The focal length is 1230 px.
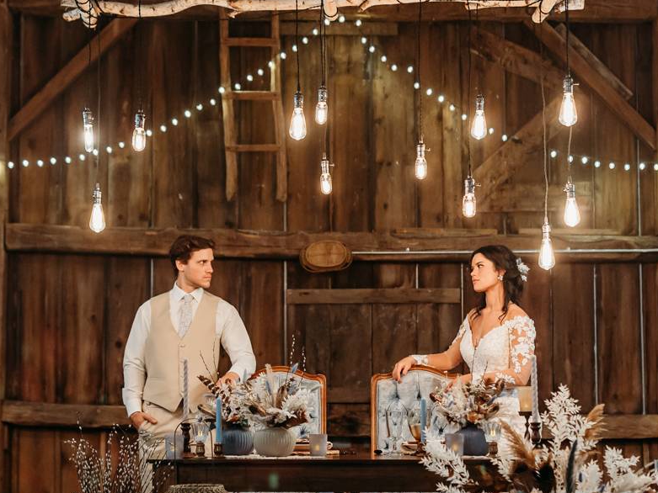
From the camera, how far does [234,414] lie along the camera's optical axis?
15.0 feet

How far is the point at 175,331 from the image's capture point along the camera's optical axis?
20.3 feet

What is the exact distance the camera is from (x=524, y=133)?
815cm

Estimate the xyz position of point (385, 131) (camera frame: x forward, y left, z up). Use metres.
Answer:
(8.21, -0.38, 0.76)

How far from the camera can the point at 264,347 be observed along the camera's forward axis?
26.3 feet

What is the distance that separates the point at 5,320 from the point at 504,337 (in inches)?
146

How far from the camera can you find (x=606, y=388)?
8.03 m

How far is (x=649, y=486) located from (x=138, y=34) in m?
5.49

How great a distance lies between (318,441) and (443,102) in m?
3.95

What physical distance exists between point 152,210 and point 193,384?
7.55 ft

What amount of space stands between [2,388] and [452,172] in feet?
10.7

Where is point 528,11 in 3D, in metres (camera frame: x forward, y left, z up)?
(8.01, -1.29, 1.52)

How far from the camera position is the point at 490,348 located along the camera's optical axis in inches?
228

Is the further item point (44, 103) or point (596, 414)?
point (44, 103)

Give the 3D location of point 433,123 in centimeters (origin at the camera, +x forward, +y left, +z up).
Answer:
(821, -70, 82)

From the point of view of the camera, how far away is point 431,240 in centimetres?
802

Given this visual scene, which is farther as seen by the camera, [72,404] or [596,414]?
[72,404]

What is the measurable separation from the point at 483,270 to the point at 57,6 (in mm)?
3869

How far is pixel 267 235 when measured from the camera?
803 cm

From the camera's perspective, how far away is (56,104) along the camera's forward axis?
8.30 m
